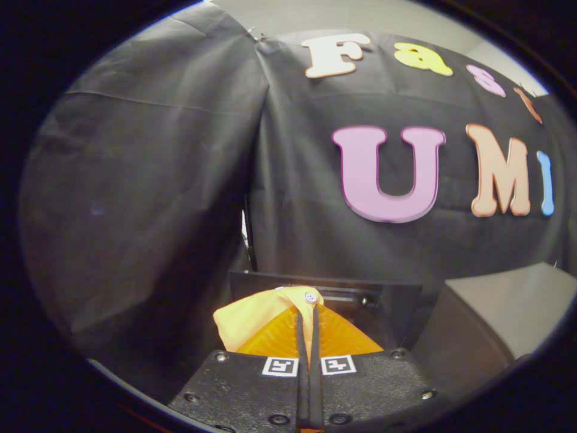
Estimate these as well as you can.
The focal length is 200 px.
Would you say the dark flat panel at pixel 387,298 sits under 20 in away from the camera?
yes
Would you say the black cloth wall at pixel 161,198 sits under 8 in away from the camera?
no
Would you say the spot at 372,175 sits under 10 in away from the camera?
no
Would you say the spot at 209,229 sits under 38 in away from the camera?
yes
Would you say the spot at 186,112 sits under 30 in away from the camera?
yes
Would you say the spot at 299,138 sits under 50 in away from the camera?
yes
